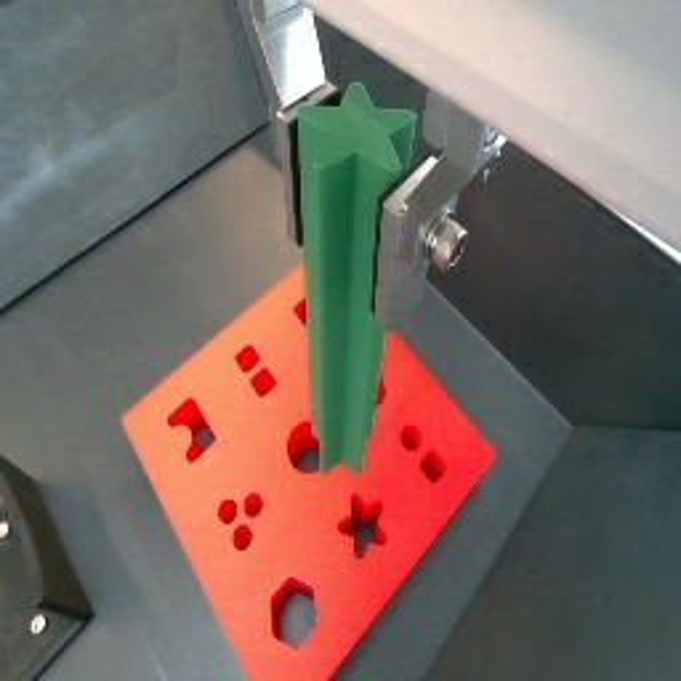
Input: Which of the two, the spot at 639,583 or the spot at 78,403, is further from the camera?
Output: The spot at 78,403.
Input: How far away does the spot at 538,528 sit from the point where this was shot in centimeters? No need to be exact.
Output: 35 centimetres.
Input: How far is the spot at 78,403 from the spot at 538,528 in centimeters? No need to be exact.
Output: 45 centimetres.
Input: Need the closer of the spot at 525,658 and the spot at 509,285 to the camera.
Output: The spot at 525,658.
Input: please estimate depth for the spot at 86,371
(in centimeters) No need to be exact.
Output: 43 centimetres.
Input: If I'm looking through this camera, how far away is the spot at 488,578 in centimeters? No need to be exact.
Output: 35 centimetres.
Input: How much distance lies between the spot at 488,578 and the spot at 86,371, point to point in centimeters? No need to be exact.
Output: 42 centimetres.
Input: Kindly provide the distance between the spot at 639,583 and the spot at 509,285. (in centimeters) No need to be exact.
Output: 21 centimetres.
